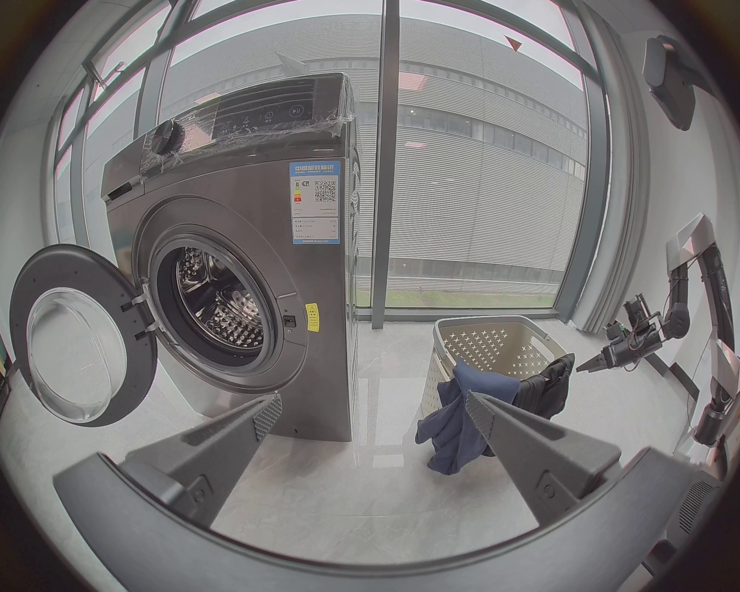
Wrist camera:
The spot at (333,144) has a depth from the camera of 21.1 cm.
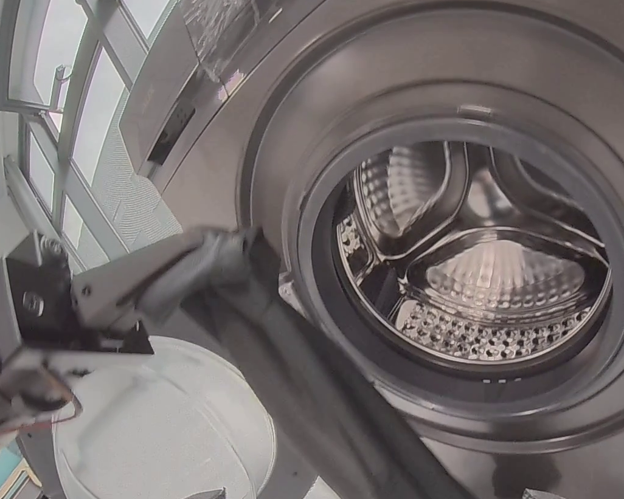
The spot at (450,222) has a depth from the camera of 52.0 cm.
